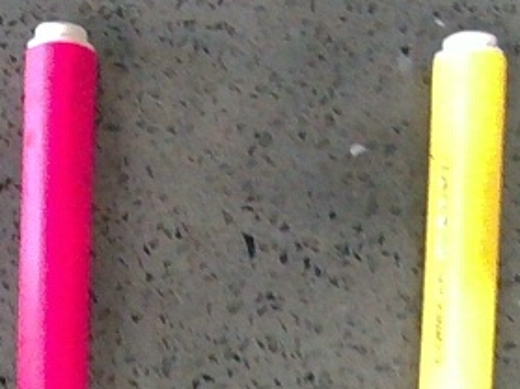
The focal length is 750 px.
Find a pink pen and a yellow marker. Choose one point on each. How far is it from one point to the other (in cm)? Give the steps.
Pink pen: pixel (60, 58), depth: about 16.0 cm
Yellow marker: pixel (470, 64), depth: about 15.8 cm
Offset in the image plane: about 8.8 cm
Depth offset = 16.0 - 15.8 = 0.2 cm
Distance = sqrt(offset in the image plane^2 + depth offset^2) = sqrt(8.8^2 + 0.2^2) = 8.8 cm
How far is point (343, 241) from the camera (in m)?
0.17
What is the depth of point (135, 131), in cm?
17.1
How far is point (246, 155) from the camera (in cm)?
17.0
